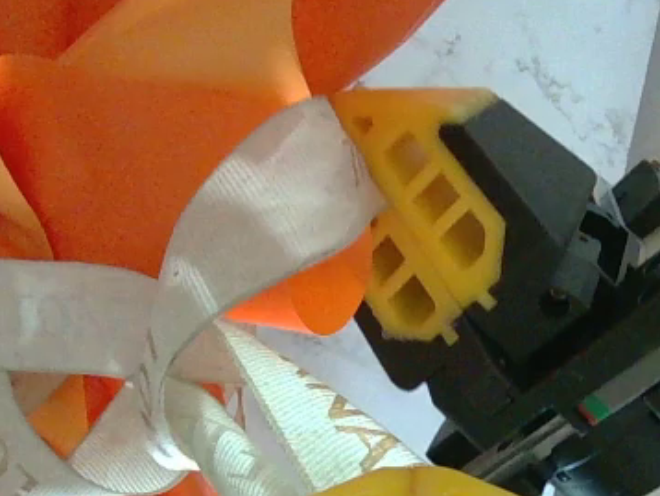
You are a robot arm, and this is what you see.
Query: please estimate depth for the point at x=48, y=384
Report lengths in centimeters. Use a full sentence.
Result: The point at x=48, y=384 lies at roughly 17.7 cm from the camera.
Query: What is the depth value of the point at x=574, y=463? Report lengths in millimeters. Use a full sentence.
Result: Seen from the camera, the point at x=574, y=463 lies at a depth of 152 mm.
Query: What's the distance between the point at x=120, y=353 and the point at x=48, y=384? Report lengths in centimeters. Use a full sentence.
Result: Between the point at x=120, y=353 and the point at x=48, y=384, the distance is 2.6 cm.
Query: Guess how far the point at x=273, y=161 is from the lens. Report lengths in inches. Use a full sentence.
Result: Seen from the camera, the point at x=273, y=161 lies at a depth of 5.4 in.
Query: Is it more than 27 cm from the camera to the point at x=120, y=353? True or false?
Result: false
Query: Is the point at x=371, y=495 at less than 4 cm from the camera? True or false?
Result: false
